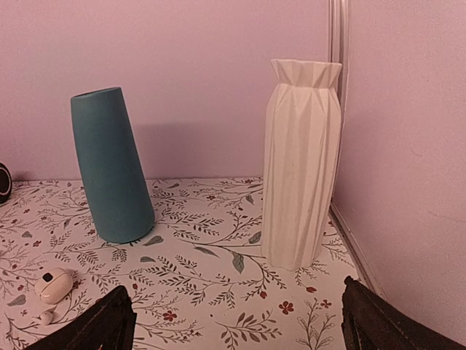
The in-plane displacement between the gripper axis and the white charging case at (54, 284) amounts to 21.9cm left and 13.0cm down.
Looking down the gripper's axis, the fingertips are behind the white charging case by 8.6cm.
